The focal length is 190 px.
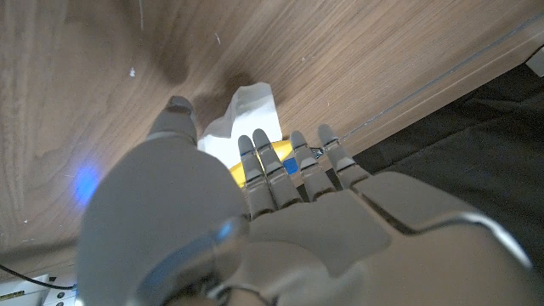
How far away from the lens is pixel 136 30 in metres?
0.11

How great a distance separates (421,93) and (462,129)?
1.051ft

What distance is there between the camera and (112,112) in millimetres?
146

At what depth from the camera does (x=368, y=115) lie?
369 millimetres

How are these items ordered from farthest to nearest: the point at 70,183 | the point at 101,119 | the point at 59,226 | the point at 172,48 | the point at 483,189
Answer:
the point at 483,189 → the point at 59,226 → the point at 70,183 → the point at 101,119 → the point at 172,48

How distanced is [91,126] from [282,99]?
174 mm

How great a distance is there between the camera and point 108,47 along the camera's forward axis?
0.11 m

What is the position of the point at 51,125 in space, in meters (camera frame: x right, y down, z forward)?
(-0.155, -0.021, 0.136)

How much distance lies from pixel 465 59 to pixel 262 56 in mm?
374

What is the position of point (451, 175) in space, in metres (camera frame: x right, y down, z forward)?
(0.517, 0.045, 0.531)

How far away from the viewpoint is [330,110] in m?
0.28

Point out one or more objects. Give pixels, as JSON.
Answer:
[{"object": "crumpled white package", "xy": [247, 115]}]

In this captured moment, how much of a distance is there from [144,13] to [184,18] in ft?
0.06

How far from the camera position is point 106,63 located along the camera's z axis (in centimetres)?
11.5

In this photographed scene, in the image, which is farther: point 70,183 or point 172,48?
point 70,183

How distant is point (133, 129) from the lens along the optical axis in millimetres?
169

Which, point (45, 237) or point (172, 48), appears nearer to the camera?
point (172, 48)

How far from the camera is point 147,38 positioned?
0.367 feet
